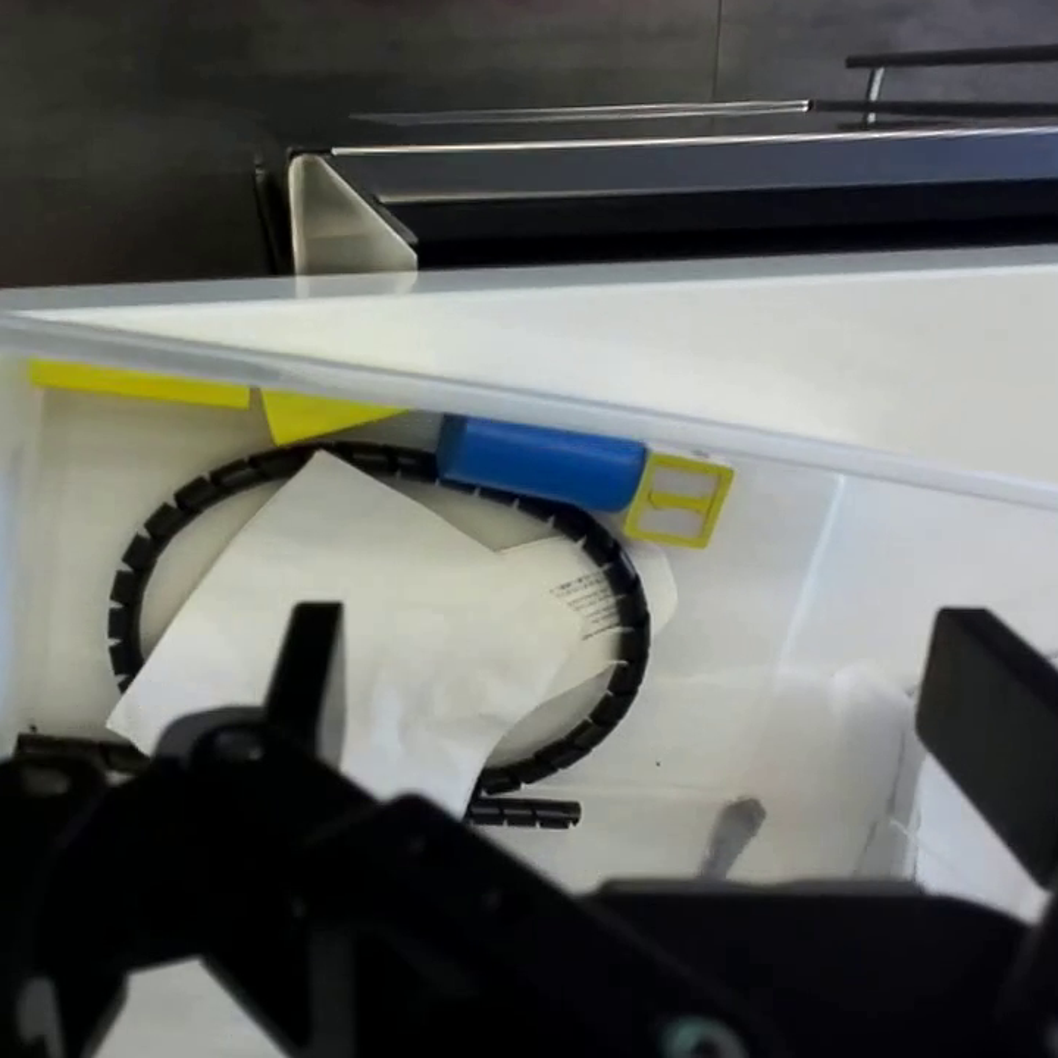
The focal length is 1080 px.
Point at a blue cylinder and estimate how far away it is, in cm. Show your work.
Location: (579, 468)
Opposite edges: (438, 449), (639, 479)
Apparent size = sqrt((639 - 438)^2 + (479 - 449)^2) = 203 px
Actual size ≈ 6.4 cm
Depth = focal length * actual size / apparent size = 1080 * 6.4 / 203 = 34.0 cm
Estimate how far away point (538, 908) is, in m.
0.084
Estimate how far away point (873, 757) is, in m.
0.437
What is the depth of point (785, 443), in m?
0.366
